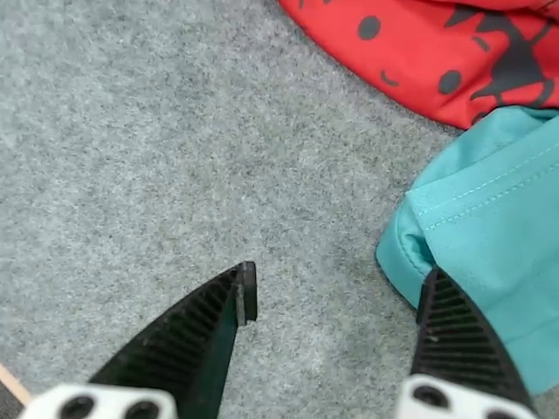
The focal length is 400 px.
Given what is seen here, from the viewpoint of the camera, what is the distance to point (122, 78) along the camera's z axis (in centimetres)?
18.9

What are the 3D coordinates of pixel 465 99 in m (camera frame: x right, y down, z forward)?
(0.083, -0.045, 0.171)

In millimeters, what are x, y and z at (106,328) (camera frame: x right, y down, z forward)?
(-82, 62, 200)

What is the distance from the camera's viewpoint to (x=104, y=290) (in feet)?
0.650

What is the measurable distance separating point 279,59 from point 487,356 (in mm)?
147

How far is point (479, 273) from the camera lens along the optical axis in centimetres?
15.1

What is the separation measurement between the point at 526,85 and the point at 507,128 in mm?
20

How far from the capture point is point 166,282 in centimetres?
19.6

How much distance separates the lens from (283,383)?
0.196 meters

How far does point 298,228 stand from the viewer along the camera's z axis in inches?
7.46

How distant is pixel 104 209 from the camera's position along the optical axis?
195mm

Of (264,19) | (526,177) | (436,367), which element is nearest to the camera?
(436,367)

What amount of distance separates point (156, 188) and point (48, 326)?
90mm

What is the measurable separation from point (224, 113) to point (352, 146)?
0.202 ft

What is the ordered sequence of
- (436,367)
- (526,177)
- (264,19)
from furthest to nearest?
(264,19) > (526,177) > (436,367)

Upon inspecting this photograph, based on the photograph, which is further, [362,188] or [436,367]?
[362,188]

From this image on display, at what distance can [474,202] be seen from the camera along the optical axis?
15.1 centimetres

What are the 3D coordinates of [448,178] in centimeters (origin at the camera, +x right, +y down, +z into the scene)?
(7.0, -1.1, 15.7)

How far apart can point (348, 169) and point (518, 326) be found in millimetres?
93

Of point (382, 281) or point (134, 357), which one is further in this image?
point (382, 281)

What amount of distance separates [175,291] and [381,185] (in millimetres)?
111

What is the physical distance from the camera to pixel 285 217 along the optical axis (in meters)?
0.190
